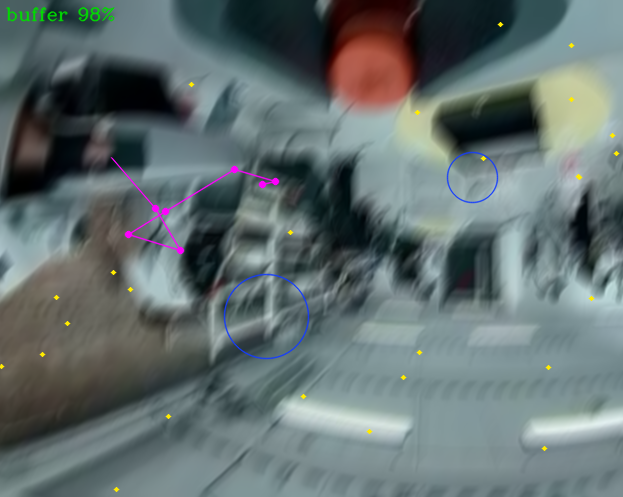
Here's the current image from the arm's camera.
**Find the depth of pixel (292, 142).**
about 239 cm

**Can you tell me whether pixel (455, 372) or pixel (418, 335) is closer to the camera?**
pixel (455, 372)

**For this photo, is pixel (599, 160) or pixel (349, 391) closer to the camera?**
pixel (599, 160)

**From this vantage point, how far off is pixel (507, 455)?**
about 162 cm

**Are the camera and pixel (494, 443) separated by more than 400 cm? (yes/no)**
no

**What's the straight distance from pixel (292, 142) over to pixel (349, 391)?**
about 317 cm

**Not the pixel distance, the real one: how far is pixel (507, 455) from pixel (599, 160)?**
about 307 cm

